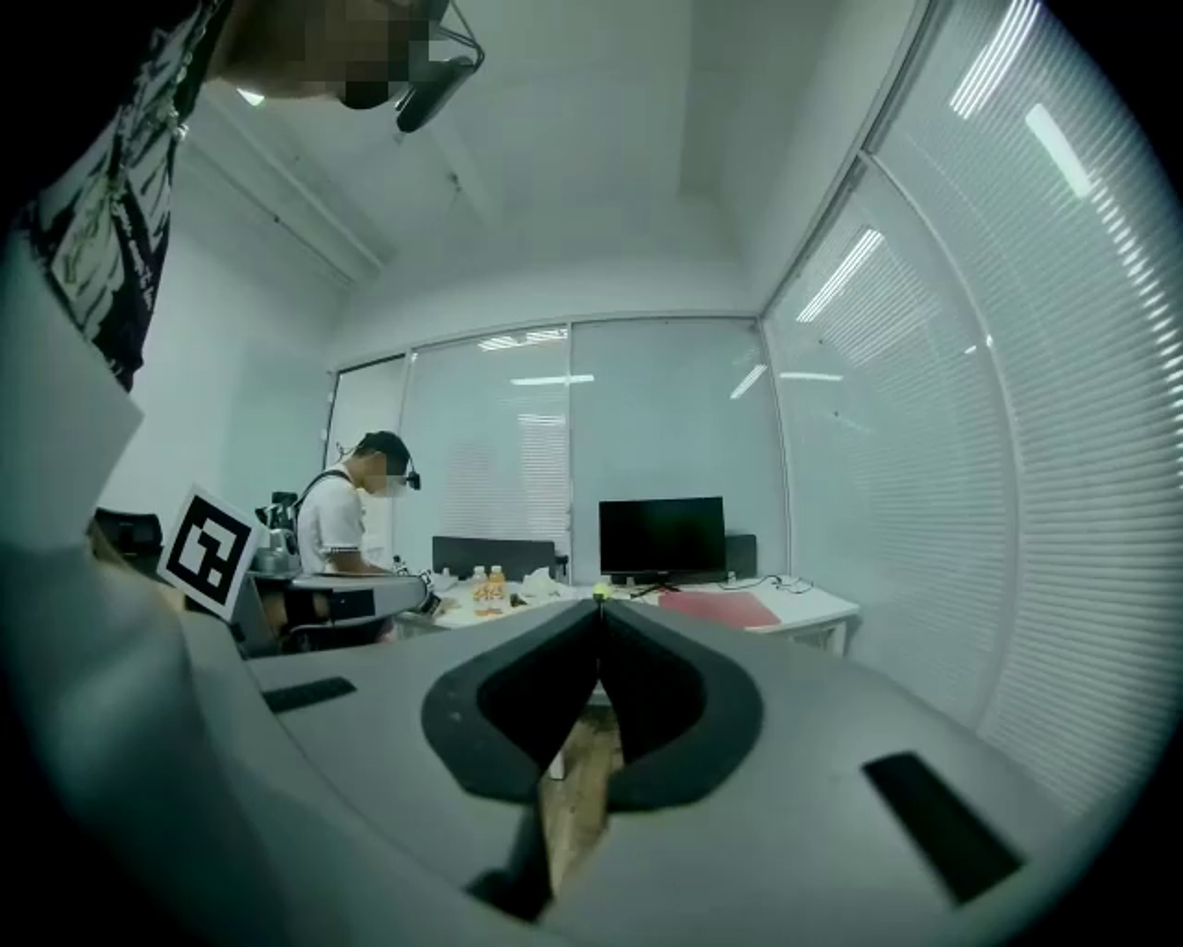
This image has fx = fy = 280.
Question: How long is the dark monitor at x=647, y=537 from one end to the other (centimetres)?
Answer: Approx. 61.2cm.

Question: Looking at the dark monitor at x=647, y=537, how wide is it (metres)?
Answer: Approx. 0.370m.

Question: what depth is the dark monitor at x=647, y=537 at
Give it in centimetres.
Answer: Approx. 135.6cm.

